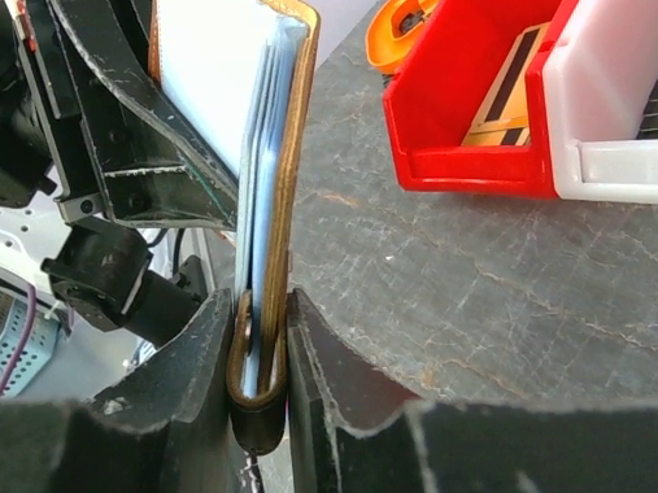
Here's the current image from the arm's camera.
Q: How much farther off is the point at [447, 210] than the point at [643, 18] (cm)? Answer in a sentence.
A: The depth gap between the point at [643, 18] and the farther point at [447, 210] is 8.8 cm.
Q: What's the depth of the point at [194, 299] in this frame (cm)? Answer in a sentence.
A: From where the picture was taken, the point at [194, 299] is about 55.6 cm away.
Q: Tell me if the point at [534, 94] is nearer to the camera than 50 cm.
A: Yes
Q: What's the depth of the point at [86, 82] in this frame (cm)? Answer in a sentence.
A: The camera is separated from the point at [86, 82] by 22.0 cm.
